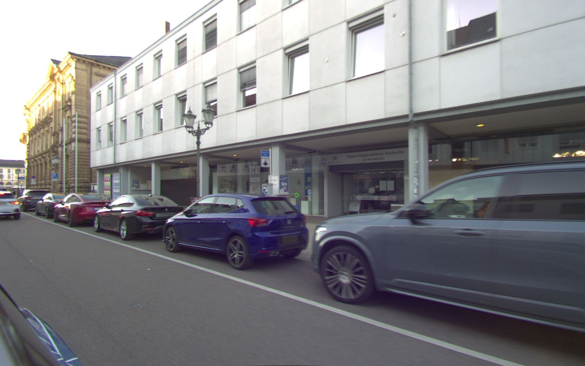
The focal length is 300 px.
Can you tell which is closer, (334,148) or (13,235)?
(13,235)

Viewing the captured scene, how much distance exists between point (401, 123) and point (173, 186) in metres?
21.0

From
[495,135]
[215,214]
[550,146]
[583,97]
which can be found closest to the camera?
[215,214]

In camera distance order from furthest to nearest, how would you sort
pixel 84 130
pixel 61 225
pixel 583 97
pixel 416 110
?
pixel 84 130 → pixel 61 225 → pixel 416 110 → pixel 583 97

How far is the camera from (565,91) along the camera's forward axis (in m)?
7.16

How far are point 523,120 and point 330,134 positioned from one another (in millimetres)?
6050

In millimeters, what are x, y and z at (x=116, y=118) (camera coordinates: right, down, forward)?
(-14998, -5396, 26573)

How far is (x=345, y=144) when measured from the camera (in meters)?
13.9

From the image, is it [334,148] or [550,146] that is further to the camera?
[334,148]

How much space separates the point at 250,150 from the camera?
16.2m

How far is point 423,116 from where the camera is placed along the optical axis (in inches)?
367

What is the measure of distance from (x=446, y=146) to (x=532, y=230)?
399 inches

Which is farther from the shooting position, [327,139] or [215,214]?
[327,139]

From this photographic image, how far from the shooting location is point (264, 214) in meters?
5.71

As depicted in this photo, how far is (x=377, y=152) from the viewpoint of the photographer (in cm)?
1314

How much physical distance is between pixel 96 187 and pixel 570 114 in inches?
1513

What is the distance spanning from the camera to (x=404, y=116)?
969 cm

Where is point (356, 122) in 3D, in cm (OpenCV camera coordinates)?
(241, -203, 1075)

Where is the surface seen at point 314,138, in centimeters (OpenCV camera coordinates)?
(112, -176, 1270)

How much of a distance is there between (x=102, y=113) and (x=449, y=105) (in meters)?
30.4

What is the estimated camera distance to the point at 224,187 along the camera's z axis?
2104 cm

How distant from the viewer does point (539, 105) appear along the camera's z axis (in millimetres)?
7914

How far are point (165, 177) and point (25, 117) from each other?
5875 centimetres
